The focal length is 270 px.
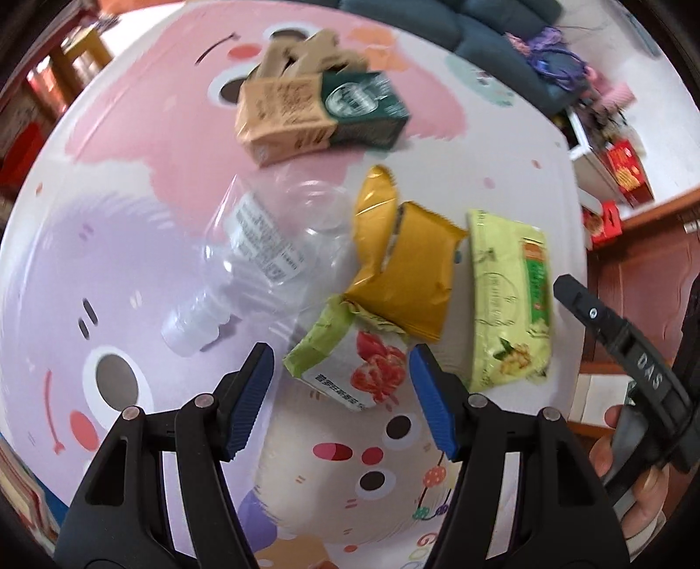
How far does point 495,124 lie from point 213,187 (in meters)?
0.305

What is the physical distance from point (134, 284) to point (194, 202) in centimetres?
6.9

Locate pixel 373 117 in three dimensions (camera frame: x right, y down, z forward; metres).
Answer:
(0.020, -0.105, 0.156)

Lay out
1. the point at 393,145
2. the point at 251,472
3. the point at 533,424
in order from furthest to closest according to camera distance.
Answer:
the point at 393,145
the point at 251,472
the point at 533,424

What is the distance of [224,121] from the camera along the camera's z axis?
0.563 ft

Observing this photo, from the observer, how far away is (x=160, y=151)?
0.157 m

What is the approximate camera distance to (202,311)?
0.138 m

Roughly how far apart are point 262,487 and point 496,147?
1.228 ft

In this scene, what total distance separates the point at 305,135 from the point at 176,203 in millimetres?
98

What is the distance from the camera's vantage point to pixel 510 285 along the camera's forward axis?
0.189 meters

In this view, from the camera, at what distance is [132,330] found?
0.440 feet

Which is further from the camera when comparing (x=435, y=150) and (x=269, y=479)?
(x=435, y=150)

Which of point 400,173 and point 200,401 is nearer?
point 200,401

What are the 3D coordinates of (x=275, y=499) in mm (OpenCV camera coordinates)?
(-47, 154, 135)

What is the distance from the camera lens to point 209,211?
0.159 meters

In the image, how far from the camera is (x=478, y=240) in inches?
7.47

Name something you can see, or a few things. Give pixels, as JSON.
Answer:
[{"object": "green-white pomegranate-print wrapper", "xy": [350, 368]}]

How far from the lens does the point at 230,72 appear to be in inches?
7.15
